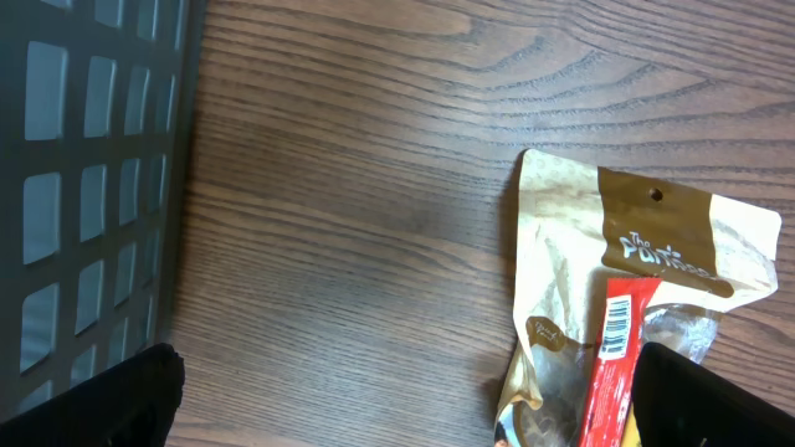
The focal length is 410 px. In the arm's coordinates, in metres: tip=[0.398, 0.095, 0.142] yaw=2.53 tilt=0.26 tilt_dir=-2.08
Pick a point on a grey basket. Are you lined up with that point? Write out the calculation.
Grey basket: pixel (97, 55)
Going straight down, the gripper lands at: (404, 231)
Error right in the picture ≈ -0.100 m
Error up in the picture ≈ 0.080 m
Picture right, in the arm's axes = (cos(yaw), sin(yaw)) = (cos(2.53), sin(2.53)) = (-0.819, 0.574)
Picture up, in the arm's axes = (-sin(yaw), cos(yaw)) = (-0.574, -0.819)
Move = error right · picture right + error up · picture up = -0.100 · (-0.819, 0.574) + 0.080 · (-0.574, -0.819) = (0.036, -0.123) m
New position = tip + move = (0.398, 0.095) + (0.036, -0.123) = (0.434, -0.028) m
Distance to move = √(0.036² + (-0.123)²) = 0.128 m
Lined up (within 0.02 m)? 0.128 ≥ 0.02, so no
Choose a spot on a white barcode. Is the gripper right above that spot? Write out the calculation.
White barcode: pixel (619, 304)
Going straight down, the gripper lands at: (404, 231)
Error right in the picture ≈ 0.107 m
Error up in the picture ≈ -0.024 m
Picture right, in the arm's axes = (cos(yaw), sin(yaw)) = (cos(2.53), sin(2.53)) = (-0.819, 0.574)
Picture up, in the arm's axes = (-sin(yaw), cos(yaw)) = (-0.574, -0.819)
Move = error right · picture right + error up · picture up = 0.107 · (-0.819, 0.574) + (-0.024) · (-0.574, -0.819) = (-0.074, 0.081) m
New position = tip + move = (0.398, 0.095) + (-0.074, 0.081) = (0.324, 0.176) m
Distance to move = √((-0.074)² + 0.081²) = 0.110 m
Lined up (within 0.02 m)? 0.110 ≥ 0.02, so no
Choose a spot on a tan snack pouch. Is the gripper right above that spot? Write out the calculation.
Tan snack pouch: pixel (614, 224)
Going straight down, the gripper lands at: (404, 231)
Error right in the picture ≈ 0.113 m
Error up in the picture ≈ 0.012 m
Picture right, in the arm's axes = (cos(yaw), sin(yaw)) = (cos(2.53), sin(2.53)) = (-0.819, 0.574)
Picture up, in the arm's axes = (-sin(yaw), cos(yaw)) = (-0.574, -0.819)
Move = error right · picture right + error up · picture up = 0.113 · (-0.819, 0.574) + 0.012 · (-0.574, -0.819) = (-0.099, 0.055) m
New position = tip + move = (0.398, 0.095) + (-0.099, 0.055) = (0.299, 0.150) m
Distance to move = √((-0.099)² + 0.055²) = 0.113 m
Lined up (within 0.02 m)? 0.113 ≥ 0.02, so no
